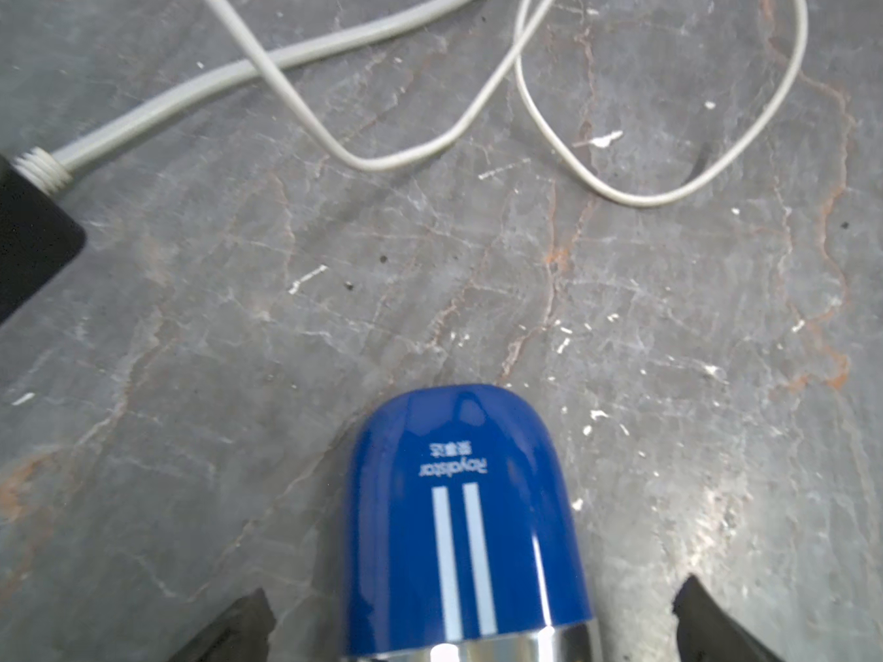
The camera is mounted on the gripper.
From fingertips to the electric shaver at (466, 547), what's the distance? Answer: 1.5 cm
